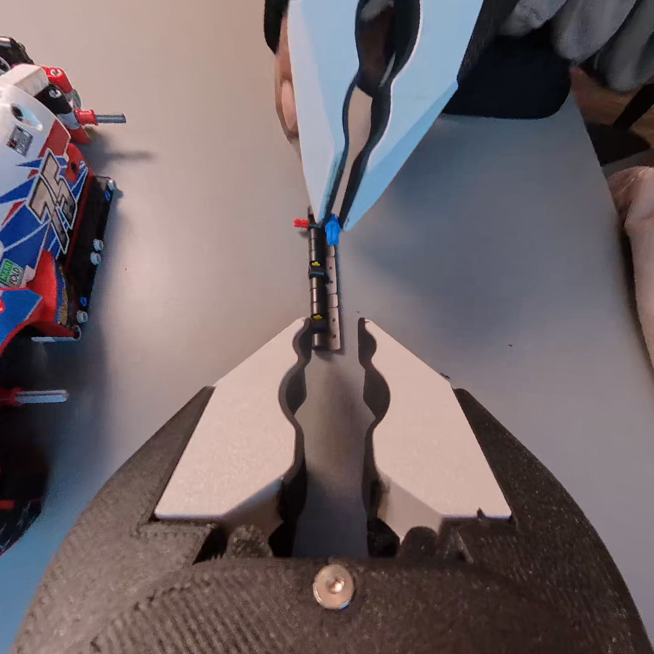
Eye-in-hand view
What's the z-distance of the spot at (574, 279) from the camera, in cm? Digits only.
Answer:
21.3
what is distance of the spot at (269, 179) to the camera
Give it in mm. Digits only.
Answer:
216
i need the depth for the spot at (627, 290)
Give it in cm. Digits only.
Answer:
21.4
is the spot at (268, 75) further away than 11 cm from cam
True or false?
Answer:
True.
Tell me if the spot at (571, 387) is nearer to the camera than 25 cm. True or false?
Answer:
True.
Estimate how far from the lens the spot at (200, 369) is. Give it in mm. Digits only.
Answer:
158
